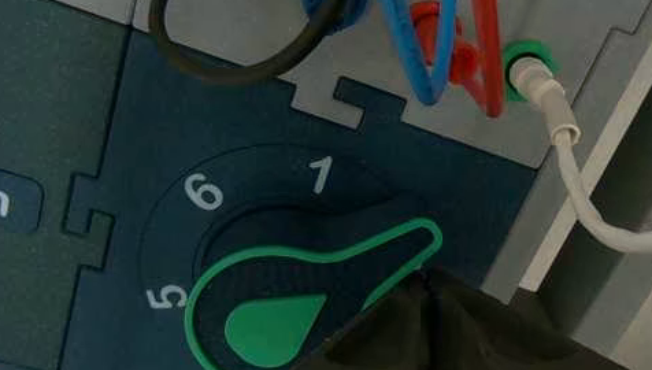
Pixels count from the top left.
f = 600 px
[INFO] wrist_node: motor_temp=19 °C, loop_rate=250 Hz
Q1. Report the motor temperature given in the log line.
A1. 19 °C

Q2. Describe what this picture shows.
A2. A close-up of a dark panel with a green-outlined rotary knob surrounded by numbers, with several coloured cables above it and a dark gripper at the bottom edge.

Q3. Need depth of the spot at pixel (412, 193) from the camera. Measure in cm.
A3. 14.6 centimetres

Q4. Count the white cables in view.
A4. One white cable.

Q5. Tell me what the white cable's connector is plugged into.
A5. It is plugged into a green socket on the grey panel.

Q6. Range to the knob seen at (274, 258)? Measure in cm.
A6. 13.2 centimetres

